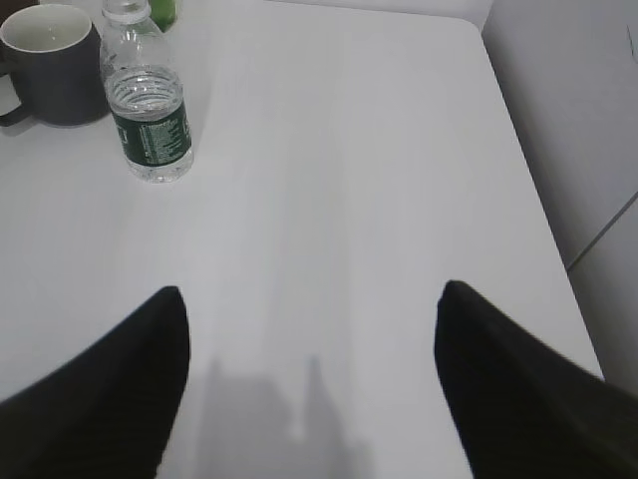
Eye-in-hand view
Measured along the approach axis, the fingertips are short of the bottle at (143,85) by 30.9 centimetres.
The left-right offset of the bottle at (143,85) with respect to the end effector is 13.3 centimetres to the left.
